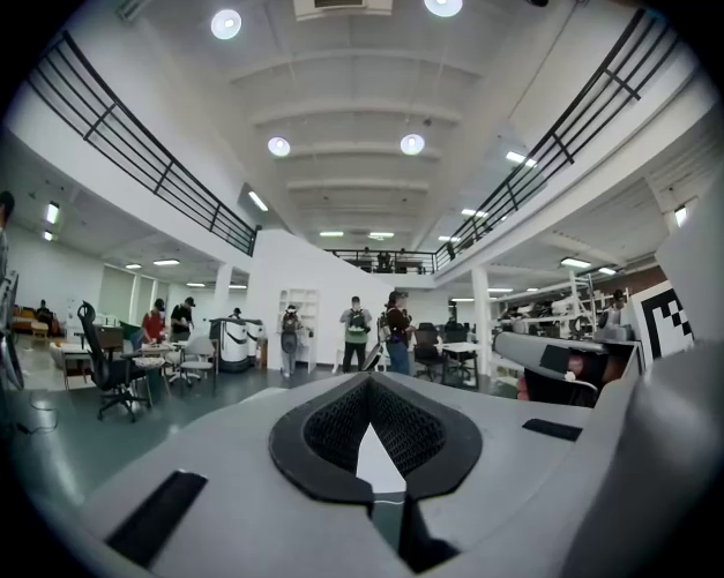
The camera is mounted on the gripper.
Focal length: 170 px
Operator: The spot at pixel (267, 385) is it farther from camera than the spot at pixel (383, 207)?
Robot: No
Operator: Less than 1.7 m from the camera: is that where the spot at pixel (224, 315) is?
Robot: No
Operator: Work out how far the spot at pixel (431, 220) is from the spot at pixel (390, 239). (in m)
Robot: Roughly 3.04 m.
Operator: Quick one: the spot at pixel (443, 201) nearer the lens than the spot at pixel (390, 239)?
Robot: Yes
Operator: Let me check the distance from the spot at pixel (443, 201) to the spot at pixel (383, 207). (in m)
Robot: Best guess: 2.69 m.
